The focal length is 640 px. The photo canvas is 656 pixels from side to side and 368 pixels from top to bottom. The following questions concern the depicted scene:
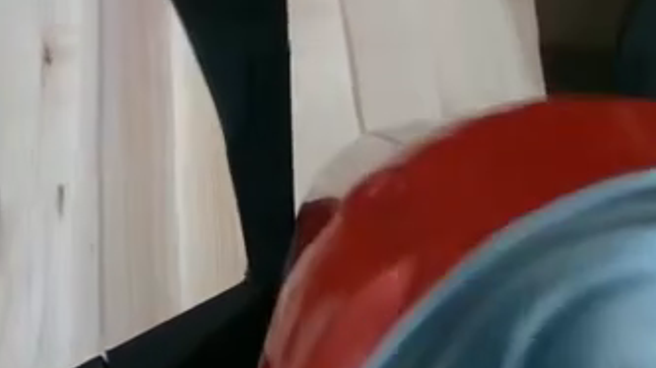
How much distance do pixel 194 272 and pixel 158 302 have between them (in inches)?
0.72

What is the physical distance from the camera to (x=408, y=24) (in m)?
0.338

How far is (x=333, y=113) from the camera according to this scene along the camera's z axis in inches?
12.47

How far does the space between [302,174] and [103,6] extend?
0.136m

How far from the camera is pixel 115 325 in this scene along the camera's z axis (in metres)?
0.278

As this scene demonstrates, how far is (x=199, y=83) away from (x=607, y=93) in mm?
243

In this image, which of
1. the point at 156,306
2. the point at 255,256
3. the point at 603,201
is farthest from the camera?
the point at 156,306

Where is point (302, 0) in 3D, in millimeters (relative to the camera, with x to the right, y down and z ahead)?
(-12, -96, 344)

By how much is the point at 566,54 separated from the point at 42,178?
0.251 meters

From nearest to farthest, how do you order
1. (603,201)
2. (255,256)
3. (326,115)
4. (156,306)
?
(603,201), (255,256), (156,306), (326,115)

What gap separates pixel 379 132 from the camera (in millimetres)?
312

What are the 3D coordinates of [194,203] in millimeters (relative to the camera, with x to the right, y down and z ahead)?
(-58, 9, 300)

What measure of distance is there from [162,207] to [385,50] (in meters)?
0.134

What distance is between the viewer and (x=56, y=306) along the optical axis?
28.2cm

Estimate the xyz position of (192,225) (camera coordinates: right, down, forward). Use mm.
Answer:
(-58, 18, 295)

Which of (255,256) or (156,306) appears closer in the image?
(255,256)

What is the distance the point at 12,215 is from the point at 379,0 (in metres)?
0.202

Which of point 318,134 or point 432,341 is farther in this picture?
point 318,134

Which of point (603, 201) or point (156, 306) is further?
point (156, 306)

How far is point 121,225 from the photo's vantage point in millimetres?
296

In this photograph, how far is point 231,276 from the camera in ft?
0.937

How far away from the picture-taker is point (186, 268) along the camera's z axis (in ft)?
0.942

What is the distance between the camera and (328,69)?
327mm
